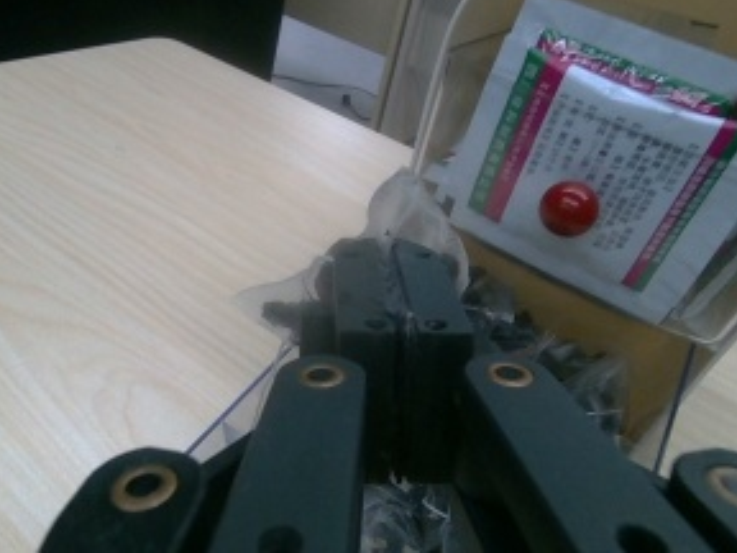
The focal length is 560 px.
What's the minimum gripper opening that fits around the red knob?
I'd put it at 1.6 centimetres.
